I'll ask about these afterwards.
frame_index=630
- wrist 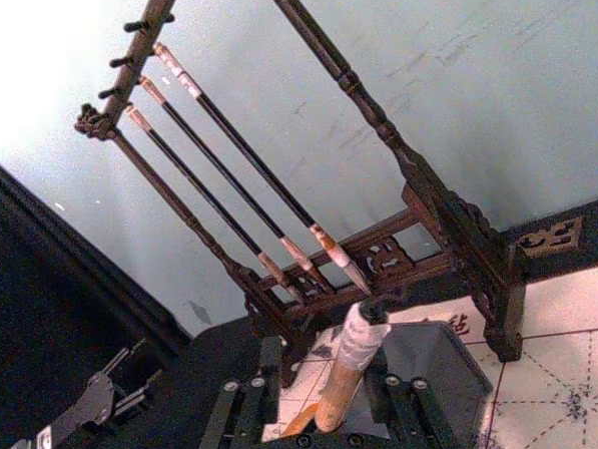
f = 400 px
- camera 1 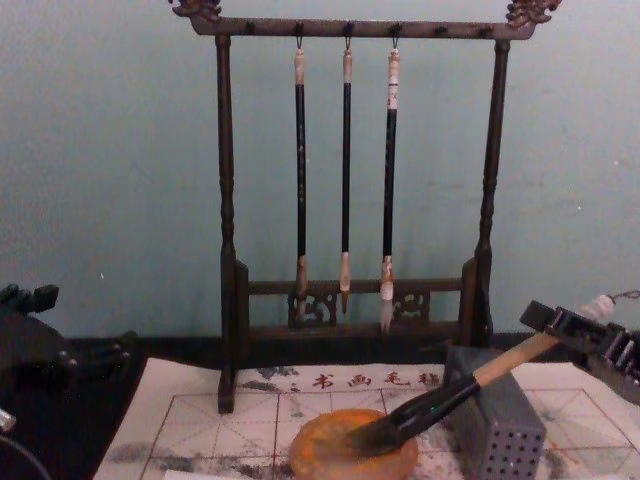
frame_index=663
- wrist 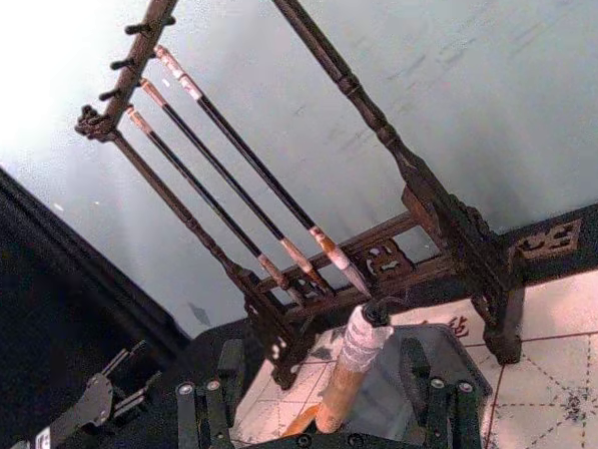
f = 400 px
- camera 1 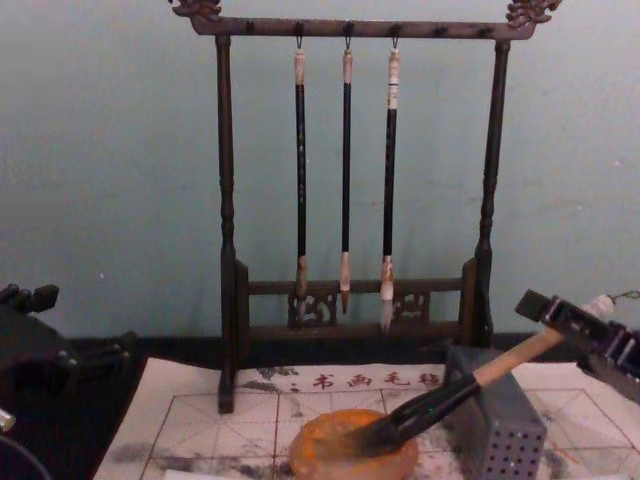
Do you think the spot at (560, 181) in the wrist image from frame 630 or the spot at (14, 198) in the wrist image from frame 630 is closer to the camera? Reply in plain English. The spot at (560, 181) in the wrist image from frame 630 is closest.
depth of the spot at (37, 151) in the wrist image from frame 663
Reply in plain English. I'd say 81.5 cm.
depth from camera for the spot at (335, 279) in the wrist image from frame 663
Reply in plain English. That's 54.8 cm.
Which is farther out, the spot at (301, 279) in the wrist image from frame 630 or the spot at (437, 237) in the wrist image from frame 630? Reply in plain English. The spot at (301, 279) in the wrist image from frame 630 sits farther back.
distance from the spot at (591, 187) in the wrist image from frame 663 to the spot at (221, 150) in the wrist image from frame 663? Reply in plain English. Around 40.4 cm.
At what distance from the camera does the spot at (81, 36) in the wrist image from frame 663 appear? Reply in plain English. 53.3 cm.
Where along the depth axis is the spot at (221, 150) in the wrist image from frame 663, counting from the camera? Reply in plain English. It's about 52.2 cm away.
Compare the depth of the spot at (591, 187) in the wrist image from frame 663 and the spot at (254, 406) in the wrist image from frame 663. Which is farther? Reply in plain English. The spot at (254, 406) in the wrist image from frame 663 is the farther one.
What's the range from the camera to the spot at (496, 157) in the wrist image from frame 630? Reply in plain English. I'd say 34.6 cm.
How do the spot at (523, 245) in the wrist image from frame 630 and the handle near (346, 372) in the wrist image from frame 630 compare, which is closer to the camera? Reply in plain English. It's the handle near (346, 372) in the wrist image from frame 630.
